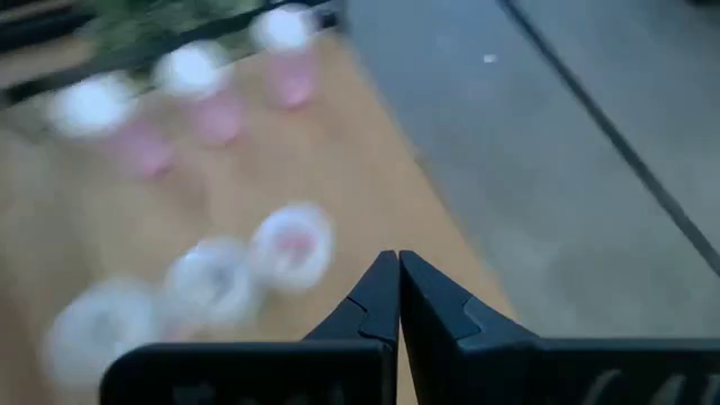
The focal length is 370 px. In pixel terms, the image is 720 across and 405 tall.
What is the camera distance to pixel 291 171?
224 mm

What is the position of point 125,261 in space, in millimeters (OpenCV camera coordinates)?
(-131, 31, 196)

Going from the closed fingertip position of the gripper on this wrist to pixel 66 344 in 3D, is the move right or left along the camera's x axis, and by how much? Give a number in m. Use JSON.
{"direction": "left", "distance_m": 0.118}

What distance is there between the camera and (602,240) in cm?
128.4

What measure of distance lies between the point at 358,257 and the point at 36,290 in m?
0.25

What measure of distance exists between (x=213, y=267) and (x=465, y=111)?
1354 mm

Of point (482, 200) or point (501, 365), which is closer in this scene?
point (501, 365)

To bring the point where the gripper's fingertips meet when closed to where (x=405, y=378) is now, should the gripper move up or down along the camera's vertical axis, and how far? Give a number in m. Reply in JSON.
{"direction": "down", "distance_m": 0.075}

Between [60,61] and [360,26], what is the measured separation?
1.24 metres

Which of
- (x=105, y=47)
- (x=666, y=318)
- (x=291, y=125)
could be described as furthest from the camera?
(x=666, y=318)

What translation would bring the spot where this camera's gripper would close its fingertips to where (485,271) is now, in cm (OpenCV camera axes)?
(6.1, 2.3, 11.1)

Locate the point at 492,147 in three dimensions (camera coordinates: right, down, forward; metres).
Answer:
(0.458, -0.204, 1.339)

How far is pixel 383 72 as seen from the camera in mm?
1391

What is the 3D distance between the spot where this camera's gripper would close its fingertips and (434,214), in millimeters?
123

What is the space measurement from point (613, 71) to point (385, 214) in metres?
1.77

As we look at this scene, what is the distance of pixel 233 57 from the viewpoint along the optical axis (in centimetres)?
24.3

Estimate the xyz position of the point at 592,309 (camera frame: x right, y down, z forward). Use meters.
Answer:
(0.745, 0.352, 1.200)

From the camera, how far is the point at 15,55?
0.38m

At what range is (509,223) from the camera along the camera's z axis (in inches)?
49.25

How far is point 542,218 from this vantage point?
127.6cm

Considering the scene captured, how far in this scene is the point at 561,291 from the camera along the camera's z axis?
1203 millimetres

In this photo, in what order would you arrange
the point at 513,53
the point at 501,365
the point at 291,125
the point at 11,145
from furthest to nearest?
the point at 513,53 > the point at 11,145 > the point at 291,125 > the point at 501,365

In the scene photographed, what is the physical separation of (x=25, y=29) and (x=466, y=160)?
117.3cm

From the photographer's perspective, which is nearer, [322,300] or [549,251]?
[322,300]

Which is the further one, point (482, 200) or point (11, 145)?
point (482, 200)

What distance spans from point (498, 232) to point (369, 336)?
1.26 m

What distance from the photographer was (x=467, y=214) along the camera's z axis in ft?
4.07
